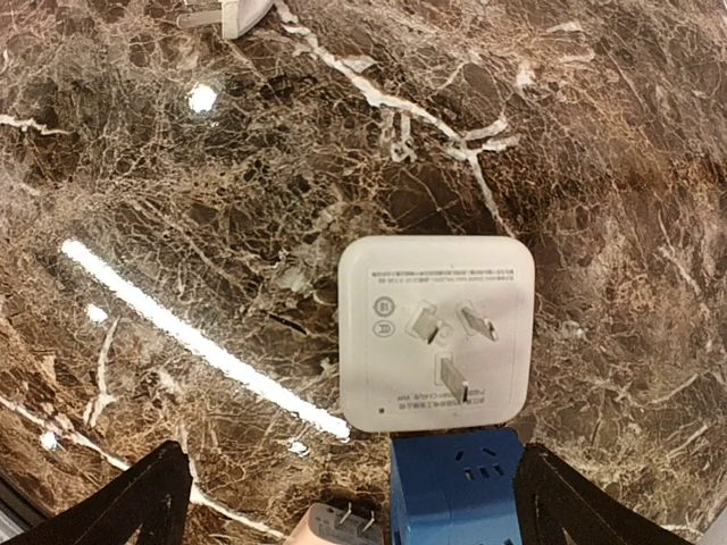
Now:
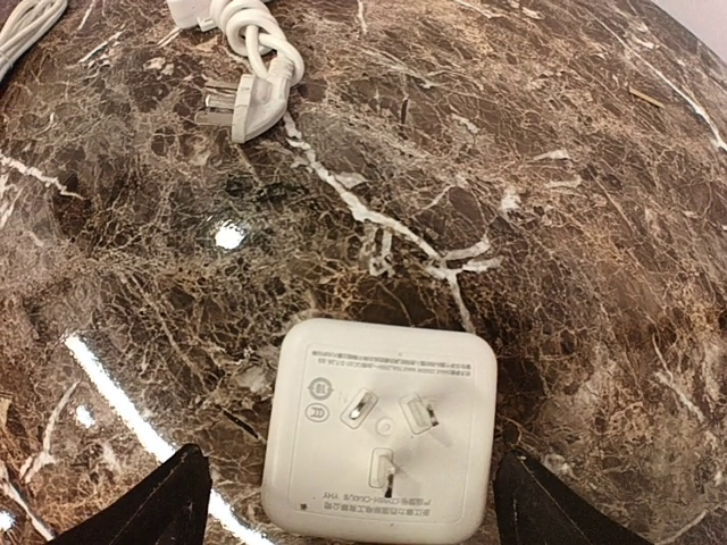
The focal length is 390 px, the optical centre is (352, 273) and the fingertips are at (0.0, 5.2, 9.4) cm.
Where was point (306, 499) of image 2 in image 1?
[383, 403]
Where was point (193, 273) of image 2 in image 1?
[210, 185]
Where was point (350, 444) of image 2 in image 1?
[415, 352]
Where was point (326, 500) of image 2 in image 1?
[400, 402]
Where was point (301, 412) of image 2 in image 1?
[369, 330]
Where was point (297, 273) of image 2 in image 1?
[318, 167]
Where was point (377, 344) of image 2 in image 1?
[430, 258]
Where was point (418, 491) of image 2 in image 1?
[475, 383]
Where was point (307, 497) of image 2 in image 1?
[383, 402]
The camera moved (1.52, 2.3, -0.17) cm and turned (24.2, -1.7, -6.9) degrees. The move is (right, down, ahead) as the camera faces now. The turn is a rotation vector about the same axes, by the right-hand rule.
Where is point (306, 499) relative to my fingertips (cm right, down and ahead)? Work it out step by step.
In image 1: (383, 403)
Lens distortion: too large to triangulate
Depth by eye ≈ 8.2 cm
Right of the camera ≈ -1.1 cm
Down from the camera ≈ 5.4 cm
From the fingertips = (right, down, depth) − fingertips = (-1.1, 5.4, 8.2) − (0.0, 5.2, 9.4) = (-1.1, 0.2, -1.2) cm
Between the fingers? yes
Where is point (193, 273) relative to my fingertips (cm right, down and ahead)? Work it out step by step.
In image 1: (210, 185)
Lens distortion: too large to triangulate
Depth by eye ≈ 16.1 cm
Right of the camera ≈ -7.0 cm
Down from the camera ≈ 0.0 cm
From the fingertips = (right, down, depth) − fingertips = (-7.0, 0.0, 16.1) − (0.0, 5.2, 9.4) = (-7.0, -5.2, 6.7) cm
Between the fingers? no
